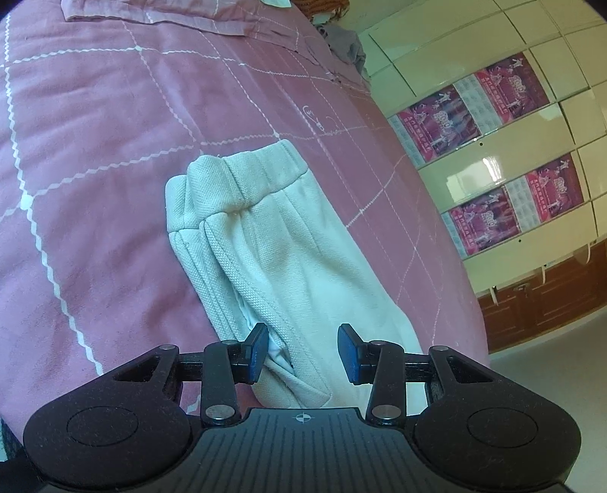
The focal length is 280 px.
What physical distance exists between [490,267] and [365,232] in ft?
6.440

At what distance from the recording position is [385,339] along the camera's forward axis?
12.76 inches

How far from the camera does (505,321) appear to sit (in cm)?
248.1

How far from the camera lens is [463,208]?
5.798 feet

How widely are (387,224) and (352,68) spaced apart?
90.7 cm

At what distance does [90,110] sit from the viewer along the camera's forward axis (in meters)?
0.147

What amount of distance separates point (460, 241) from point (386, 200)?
1634mm

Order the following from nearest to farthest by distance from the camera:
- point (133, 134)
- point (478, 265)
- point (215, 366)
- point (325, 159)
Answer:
point (215, 366) < point (133, 134) < point (325, 159) < point (478, 265)

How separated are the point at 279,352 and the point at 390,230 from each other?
1.392ft

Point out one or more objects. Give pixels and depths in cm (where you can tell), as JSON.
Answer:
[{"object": "pink bedspread", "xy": [95, 160], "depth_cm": 14.4}, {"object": "pink pillow", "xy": [160, 16]}, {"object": "cream-white pants", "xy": [274, 243], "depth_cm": 22.0}]

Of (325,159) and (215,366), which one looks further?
(325,159)

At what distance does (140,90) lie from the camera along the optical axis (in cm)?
19.0

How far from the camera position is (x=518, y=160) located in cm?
142.6

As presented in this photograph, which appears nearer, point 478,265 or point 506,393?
point 506,393

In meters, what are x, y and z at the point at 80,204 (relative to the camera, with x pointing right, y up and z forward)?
(-0.131, 0.036, 0.128)

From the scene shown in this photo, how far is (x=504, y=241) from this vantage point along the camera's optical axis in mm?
1736

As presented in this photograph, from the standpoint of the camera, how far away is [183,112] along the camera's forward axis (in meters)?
0.223

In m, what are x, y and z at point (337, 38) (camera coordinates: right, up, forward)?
(0.139, 0.909, 0.874)
